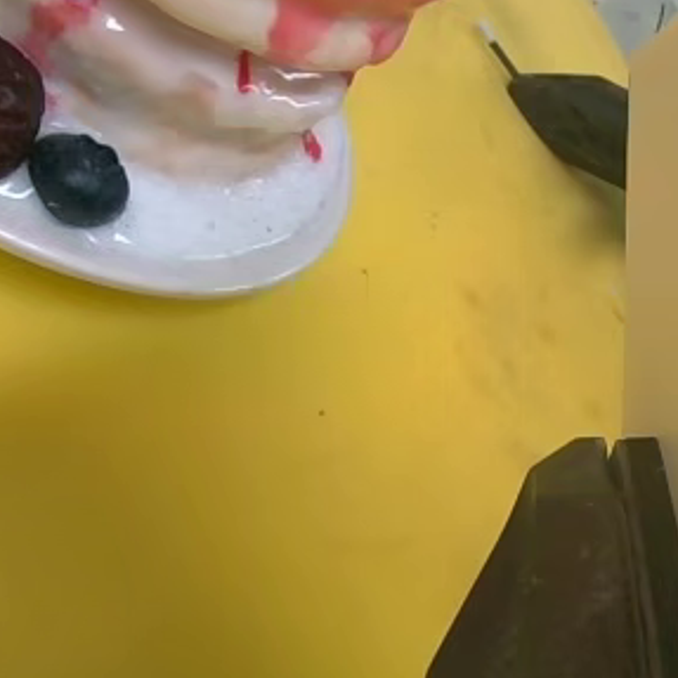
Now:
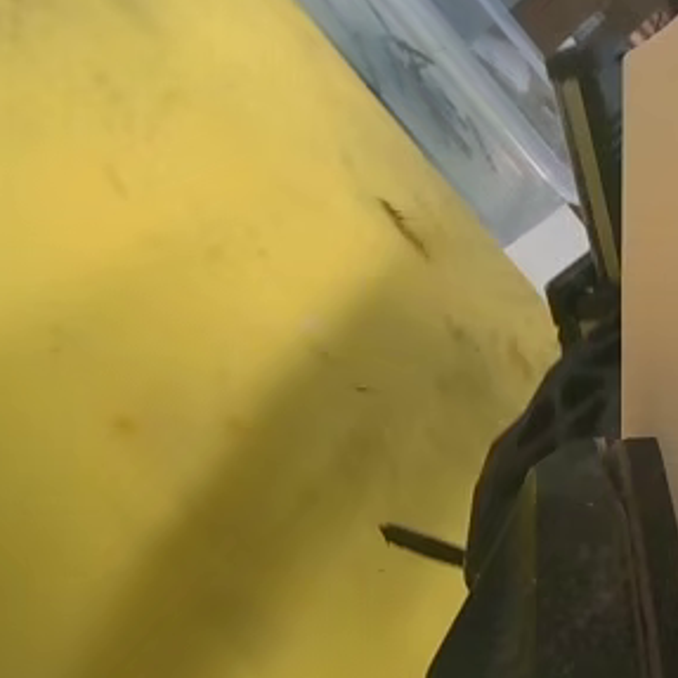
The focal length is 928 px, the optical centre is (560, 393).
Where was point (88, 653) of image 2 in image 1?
[418, 447]
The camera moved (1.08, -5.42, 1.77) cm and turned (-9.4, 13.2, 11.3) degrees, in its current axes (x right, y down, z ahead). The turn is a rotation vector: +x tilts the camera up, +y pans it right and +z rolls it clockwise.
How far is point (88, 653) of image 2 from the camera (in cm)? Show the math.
In image 1: (418, 447)
Lens distortion: too large to triangulate
Depth ≈ 15.8 cm
